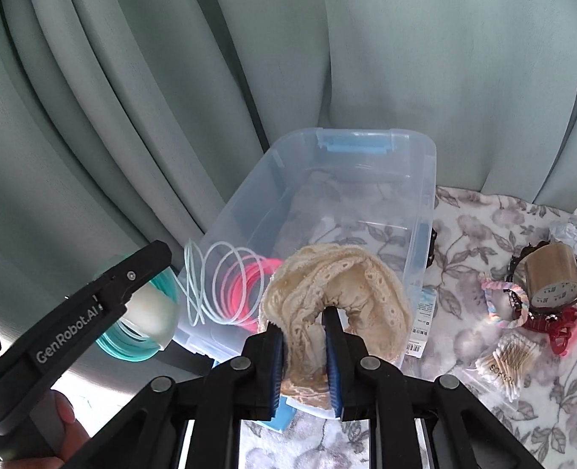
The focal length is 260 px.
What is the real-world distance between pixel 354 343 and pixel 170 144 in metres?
0.264

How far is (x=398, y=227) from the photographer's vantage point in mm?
388

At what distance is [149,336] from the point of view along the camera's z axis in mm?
141

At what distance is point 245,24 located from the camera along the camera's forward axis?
0.907ft

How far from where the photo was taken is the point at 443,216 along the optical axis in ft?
1.218

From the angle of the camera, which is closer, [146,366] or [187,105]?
[146,366]

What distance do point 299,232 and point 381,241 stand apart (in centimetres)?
14.0

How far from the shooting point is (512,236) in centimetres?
30.0

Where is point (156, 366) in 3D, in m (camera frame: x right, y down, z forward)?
(-0.172, 0.167, 0.273)

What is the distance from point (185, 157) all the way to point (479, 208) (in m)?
0.448

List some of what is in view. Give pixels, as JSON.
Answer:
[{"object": "clear plastic container", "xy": [422, 183]}, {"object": "cream lace cloth", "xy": [336, 285]}]

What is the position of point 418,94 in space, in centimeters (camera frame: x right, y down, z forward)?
(16.7, -18.6, 27.6)

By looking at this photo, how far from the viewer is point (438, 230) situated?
35.9 centimetres

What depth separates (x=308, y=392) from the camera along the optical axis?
95 mm

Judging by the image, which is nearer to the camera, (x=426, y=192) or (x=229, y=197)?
(x=426, y=192)

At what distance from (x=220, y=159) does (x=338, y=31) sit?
261 millimetres

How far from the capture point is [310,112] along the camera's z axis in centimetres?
40.0

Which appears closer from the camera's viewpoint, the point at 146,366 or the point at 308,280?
the point at 308,280
